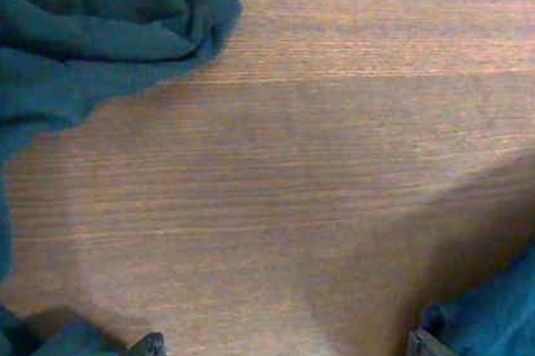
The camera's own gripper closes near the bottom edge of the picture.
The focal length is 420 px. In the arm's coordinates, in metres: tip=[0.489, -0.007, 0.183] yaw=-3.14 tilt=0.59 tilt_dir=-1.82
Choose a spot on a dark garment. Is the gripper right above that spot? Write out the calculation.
Dark garment: pixel (49, 44)
Where the gripper would land: (241, 286)
Offset right in the image ≈ -0.109 m
Offset up in the image ≈ 0.130 m
Image right, in the arm's axes = (cos(yaw), sin(yaw)) = (cos(-3.14), sin(-3.14)) = (-1.000, -0.002)
Image up, in the arm's axes = (-sin(yaw), cos(yaw)) = (0.002, -1.000)
Move = offset right * image right + offset up * image up = -0.109 * (-1.000, -0.002) + 0.130 * (0.002, -1.000) = (0.109, -0.130) m
Target = tip + move = (0.489, -0.007) + (0.109, -0.130) = (0.598, -0.137) m
Length of the move = sqrt(0.109^2 + (-0.130)^2) = 0.170 m
Lined up (within 0.02 m)? 0.170 >= 0.02, so no
